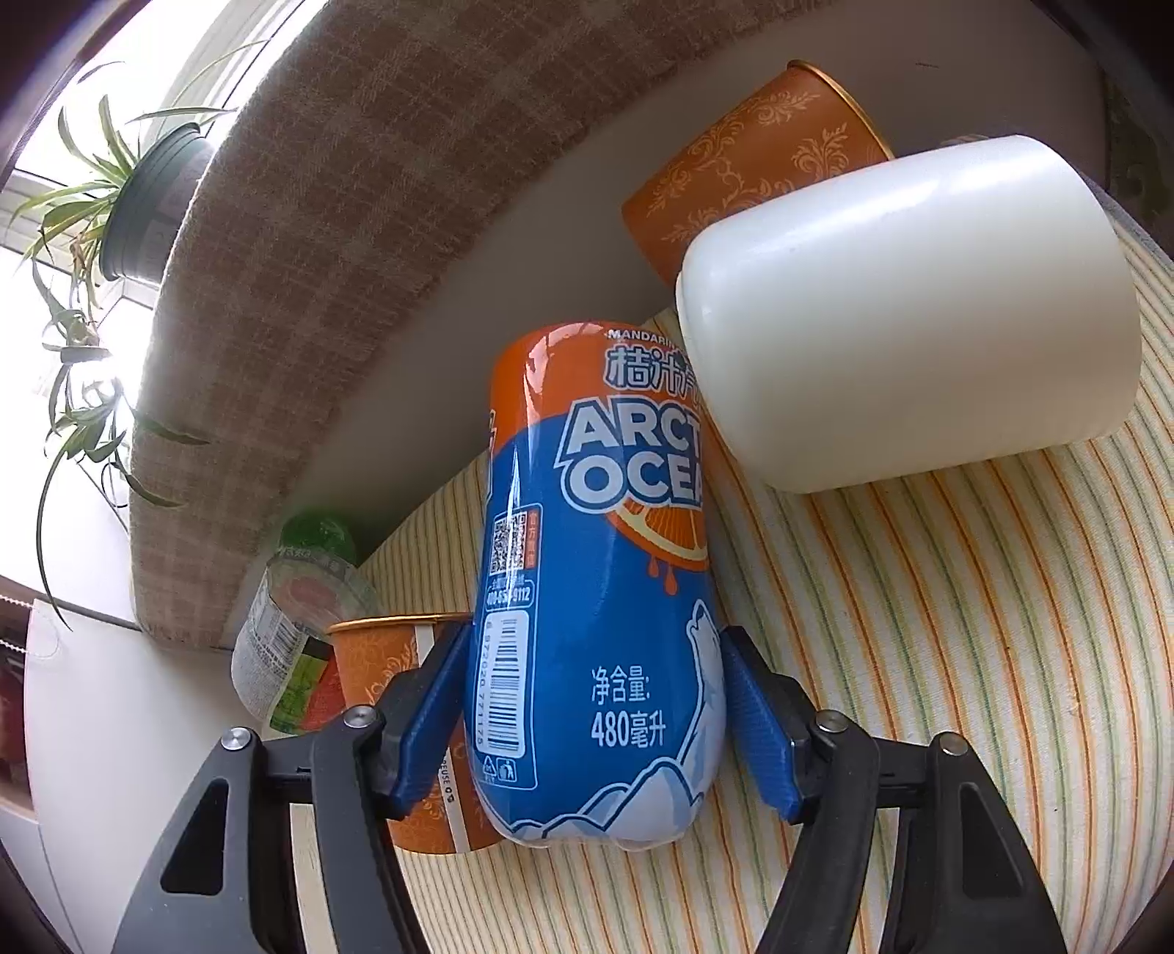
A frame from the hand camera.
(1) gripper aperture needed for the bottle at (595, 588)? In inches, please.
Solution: 2.1 inches
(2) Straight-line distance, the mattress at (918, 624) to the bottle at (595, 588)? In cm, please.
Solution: 8.4 centimetres
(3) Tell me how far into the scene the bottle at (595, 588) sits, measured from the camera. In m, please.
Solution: 0.089 metres
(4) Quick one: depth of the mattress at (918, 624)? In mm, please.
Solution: 91 millimetres
